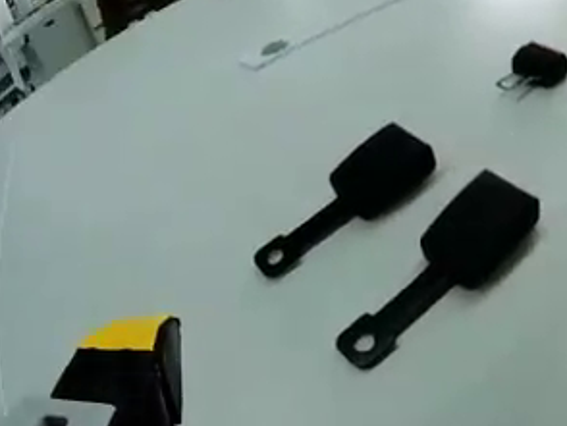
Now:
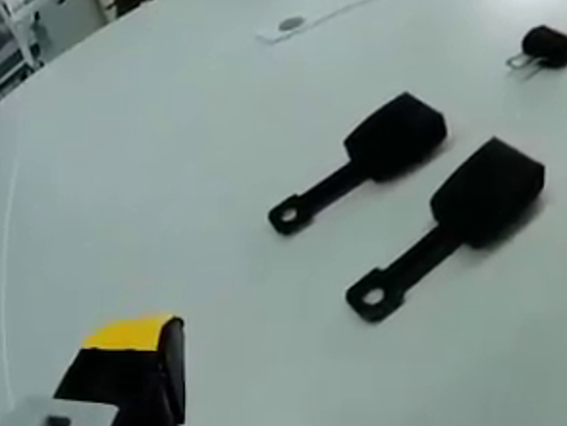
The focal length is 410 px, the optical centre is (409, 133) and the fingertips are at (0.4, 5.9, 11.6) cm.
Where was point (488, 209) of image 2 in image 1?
[481, 247]
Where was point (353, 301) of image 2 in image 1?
[344, 349]
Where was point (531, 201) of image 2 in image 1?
[525, 234]
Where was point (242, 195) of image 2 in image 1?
[228, 229]
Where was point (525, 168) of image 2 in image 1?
[519, 202]
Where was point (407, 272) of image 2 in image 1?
[399, 317]
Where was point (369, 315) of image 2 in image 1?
[361, 362]
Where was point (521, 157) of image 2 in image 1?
[514, 190]
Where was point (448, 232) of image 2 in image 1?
[439, 273]
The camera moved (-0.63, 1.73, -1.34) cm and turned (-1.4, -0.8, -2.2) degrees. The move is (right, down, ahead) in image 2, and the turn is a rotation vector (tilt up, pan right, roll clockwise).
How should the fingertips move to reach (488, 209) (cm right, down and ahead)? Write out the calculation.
Same point in image 1: (481, 247)
Lens distortion: too large to triangulate
Depth ≈ 25.8 cm
Right of the camera ≈ 5.1 cm
Down from the camera ≈ 4.9 cm
Offset = (right, down, depth) - fingertips = (5.1, 4.9, 25.8) - (0.4, 5.9, 11.6) = (4.7, -1.0, 14.2) cm
If I closed now, would that point be between the fingertips? no
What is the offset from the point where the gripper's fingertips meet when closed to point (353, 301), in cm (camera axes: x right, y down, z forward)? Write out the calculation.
Same point in image 1: (344, 349)
Lens distortion: too large to triangulate
Depth ≈ 24.1 cm
Right of the camera ≈ -3.5 cm
Down from the camera ≈ 10.6 cm
Offset = (right, down, depth) - fingertips = (-3.5, 10.6, 24.1) - (0.4, 5.9, 11.6) = (-3.9, 4.7, 12.5) cm
If I closed now, would that point be between the fingertips? no
